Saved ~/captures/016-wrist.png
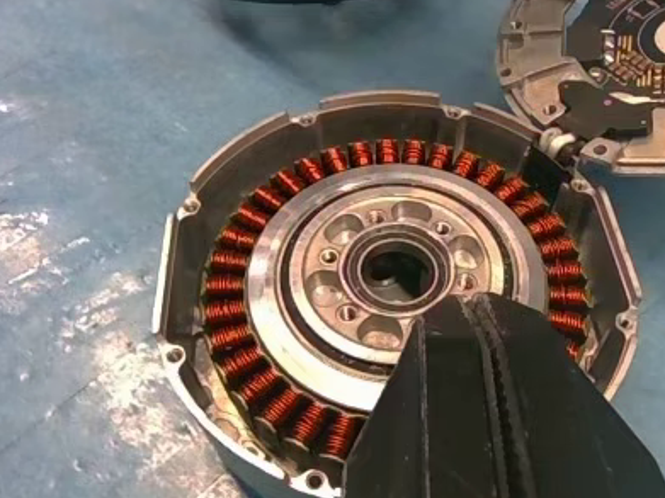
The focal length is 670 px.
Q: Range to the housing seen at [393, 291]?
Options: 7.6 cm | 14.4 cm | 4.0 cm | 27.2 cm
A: 14.4 cm
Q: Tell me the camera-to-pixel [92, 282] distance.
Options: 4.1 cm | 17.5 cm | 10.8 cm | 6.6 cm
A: 17.5 cm
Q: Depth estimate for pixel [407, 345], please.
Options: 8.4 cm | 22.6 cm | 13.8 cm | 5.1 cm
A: 8.4 cm
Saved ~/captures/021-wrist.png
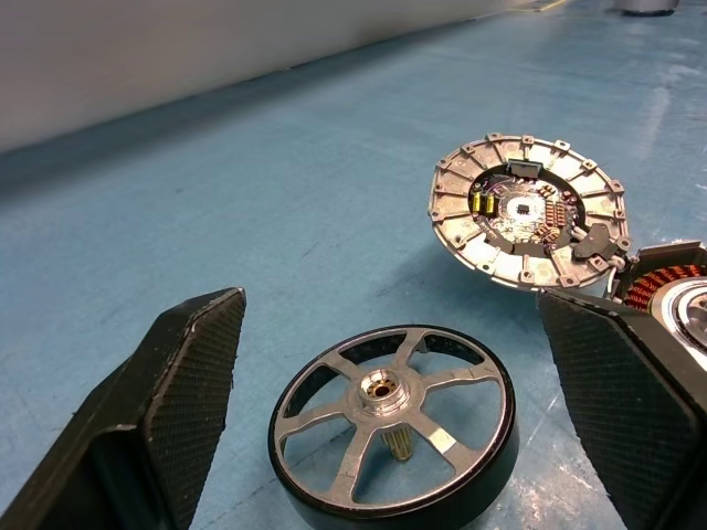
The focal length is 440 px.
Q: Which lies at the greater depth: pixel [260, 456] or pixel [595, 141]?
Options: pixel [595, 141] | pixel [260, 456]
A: pixel [595, 141]
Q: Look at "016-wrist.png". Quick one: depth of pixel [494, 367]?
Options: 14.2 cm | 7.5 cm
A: 7.5 cm
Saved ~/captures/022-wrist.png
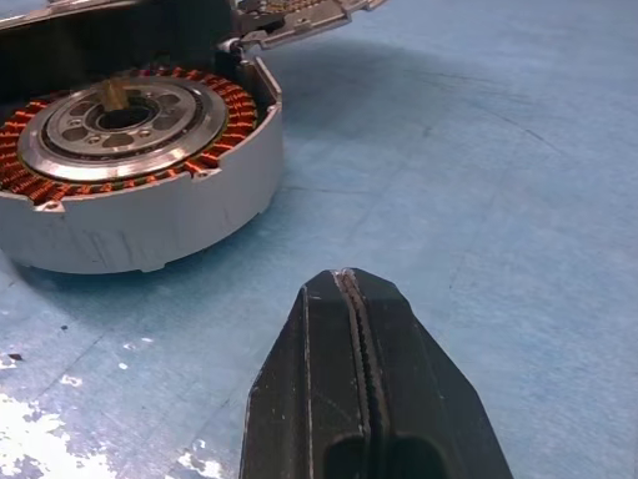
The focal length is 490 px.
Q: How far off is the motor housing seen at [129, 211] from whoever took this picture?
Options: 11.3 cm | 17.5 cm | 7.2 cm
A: 11.3 cm
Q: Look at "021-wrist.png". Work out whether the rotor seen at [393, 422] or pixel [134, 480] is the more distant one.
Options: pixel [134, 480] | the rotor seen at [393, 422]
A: the rotor seen at [393, 422]
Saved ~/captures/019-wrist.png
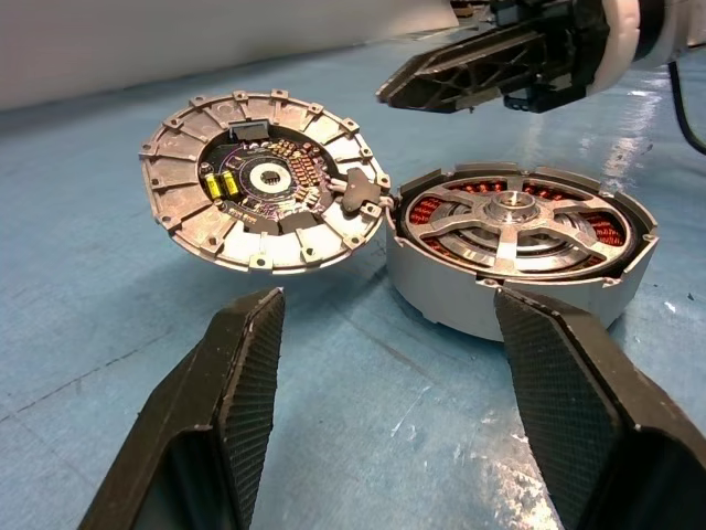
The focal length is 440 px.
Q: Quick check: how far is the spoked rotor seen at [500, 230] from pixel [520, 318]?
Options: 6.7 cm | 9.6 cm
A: 6.7 cm
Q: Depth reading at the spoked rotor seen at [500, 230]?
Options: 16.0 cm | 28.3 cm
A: 16.0 cm
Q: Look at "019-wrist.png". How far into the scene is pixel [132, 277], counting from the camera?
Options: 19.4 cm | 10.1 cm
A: 19.4 cm
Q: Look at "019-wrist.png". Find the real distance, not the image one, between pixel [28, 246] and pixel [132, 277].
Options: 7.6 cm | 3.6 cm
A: 7.6 cm
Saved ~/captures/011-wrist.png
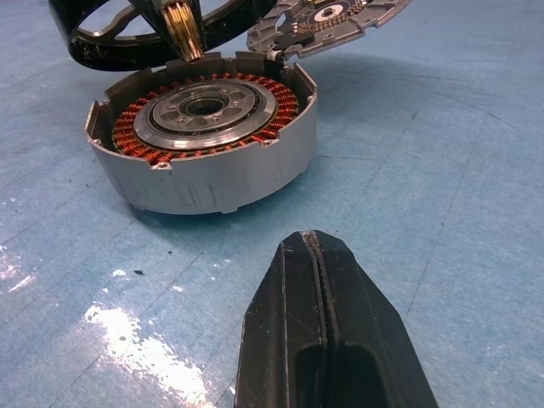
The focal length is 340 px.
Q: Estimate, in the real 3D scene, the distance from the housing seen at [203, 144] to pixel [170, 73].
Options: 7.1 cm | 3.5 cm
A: 7.1 cm
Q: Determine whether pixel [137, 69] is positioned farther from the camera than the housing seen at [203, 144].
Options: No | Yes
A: Yes
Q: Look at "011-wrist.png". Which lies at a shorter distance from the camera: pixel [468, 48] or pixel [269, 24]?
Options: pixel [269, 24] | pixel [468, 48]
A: pixel [269, 24]
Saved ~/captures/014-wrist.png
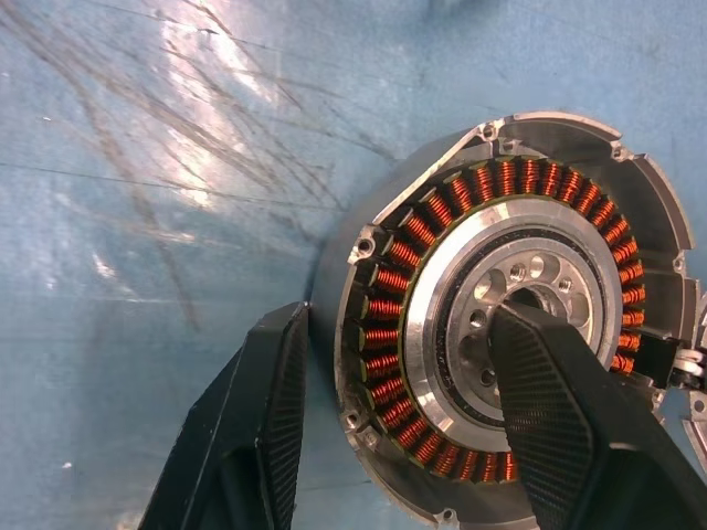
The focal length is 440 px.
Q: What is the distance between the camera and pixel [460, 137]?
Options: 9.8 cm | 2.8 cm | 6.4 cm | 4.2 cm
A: 9.8 cm
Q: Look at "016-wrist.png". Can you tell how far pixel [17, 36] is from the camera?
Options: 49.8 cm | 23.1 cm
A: 23.1 cm
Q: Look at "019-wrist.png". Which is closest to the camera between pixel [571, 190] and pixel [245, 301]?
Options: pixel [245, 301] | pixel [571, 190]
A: pixel [245, 301]
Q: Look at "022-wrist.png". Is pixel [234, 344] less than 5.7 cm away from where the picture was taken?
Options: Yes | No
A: No
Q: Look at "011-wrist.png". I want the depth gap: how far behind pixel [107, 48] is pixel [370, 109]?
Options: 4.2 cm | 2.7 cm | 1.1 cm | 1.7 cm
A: 2.7 cm
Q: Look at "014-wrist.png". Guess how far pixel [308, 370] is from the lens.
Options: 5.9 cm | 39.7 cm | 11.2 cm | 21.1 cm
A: 11.2 cm
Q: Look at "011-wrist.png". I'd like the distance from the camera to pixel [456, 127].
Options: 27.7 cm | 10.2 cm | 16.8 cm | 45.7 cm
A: 16.8 cm
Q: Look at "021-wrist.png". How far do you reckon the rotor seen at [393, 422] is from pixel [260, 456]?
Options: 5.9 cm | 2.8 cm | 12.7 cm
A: 5.9 cm
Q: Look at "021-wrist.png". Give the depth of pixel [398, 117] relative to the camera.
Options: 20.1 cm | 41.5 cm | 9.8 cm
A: 41.5 cm
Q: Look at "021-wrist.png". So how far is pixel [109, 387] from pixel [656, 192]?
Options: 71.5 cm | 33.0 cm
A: 33.0 cm
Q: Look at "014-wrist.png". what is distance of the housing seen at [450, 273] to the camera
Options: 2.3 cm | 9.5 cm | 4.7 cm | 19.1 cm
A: 9.5 cm
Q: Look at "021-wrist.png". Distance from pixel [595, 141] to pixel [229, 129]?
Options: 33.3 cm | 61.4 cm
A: 33.3 cm
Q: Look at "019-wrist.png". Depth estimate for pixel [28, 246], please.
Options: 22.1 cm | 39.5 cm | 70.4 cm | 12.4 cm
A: 22.1 cm
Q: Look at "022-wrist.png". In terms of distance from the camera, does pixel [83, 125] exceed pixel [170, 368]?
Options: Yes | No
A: Yes
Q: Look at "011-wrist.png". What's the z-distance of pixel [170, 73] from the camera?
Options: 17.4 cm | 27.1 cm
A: 17.4 cm
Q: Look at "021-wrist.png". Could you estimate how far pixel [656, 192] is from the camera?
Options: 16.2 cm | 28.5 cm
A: 28.5 cm
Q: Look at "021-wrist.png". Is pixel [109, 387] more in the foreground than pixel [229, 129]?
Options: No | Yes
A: Yes
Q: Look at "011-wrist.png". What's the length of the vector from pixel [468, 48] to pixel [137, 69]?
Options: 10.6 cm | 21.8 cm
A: 21.8 cm
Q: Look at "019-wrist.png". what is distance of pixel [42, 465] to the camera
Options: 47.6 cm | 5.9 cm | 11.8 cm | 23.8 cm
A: 11.8 cm
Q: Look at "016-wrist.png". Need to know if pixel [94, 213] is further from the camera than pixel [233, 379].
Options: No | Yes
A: Yes
